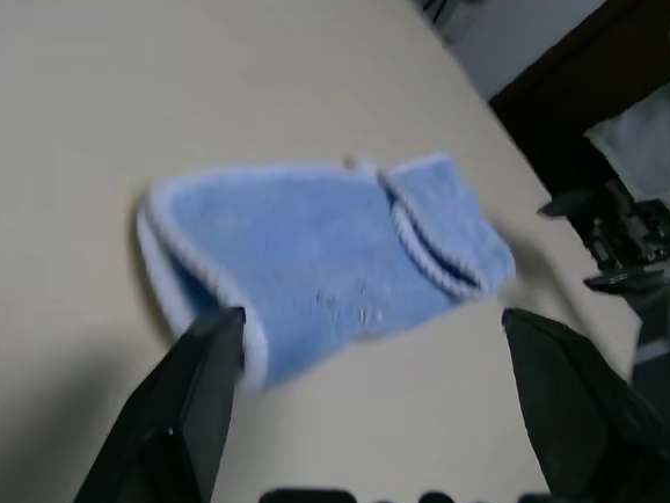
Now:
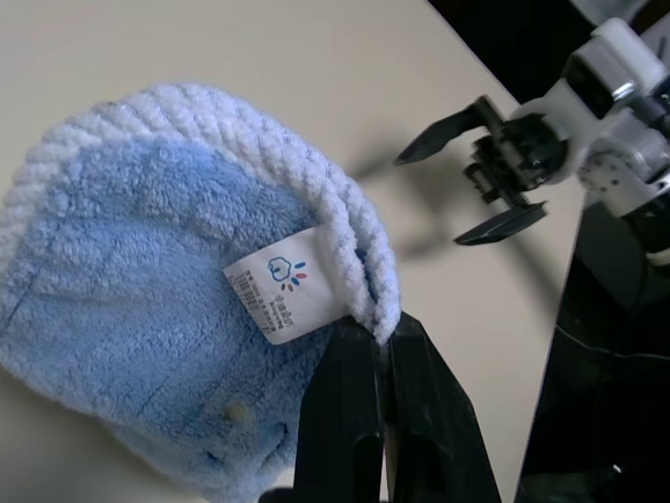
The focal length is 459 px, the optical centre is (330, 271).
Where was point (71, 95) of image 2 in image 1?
[303, 84]
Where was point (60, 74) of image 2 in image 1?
[297, 70]
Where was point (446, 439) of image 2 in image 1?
on the gripper
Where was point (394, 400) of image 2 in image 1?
on the gripper
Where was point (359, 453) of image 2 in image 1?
on the gripper
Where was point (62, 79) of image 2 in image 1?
[298, 73]
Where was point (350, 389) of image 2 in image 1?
on the gripper
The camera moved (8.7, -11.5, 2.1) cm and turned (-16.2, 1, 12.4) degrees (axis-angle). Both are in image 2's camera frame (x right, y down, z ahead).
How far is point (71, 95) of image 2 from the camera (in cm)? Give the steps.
Match in image 1: (303, 84)
Lens distortion: small
With the camera's turn undone = (303, 84) rotated by (16.2, -1, -12.4) degrees = (227, -78)
Shift in y = -78 − 95 = -173 px
Pixels from centre = -78 − 271 = -349 px
Depth = (focal length × move down − pixels from centre × move ahead) ÷ shift = (459 × (-11.5) − (-349) × 2.1) ÷ (-173) = (-5278.5 − (-732.9)) ÷ (-173) = -4545.6 ÷ (-173) = 26.3 cm
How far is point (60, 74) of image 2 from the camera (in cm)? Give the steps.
Match in image 1: (297, 70)
Lens distortion: small
With the camera's turn undone = (297, 70) rotated by (16.2, -1, -12.4) degrees = (216, -95)
Shift in y = -95 − 74 = -169 px
Pixels from centre = -95 − 271 = -366 px
Depth = (focal length × move down − pixels from centre × move ahead) ÷ shift = (459 × (-11.5) − (-366) × 2.1) ÷ (-169) = (-5278.5 − (-768.6)) ÷ (-169) = -4509.9 ÷ (-169) = 26.7 cm
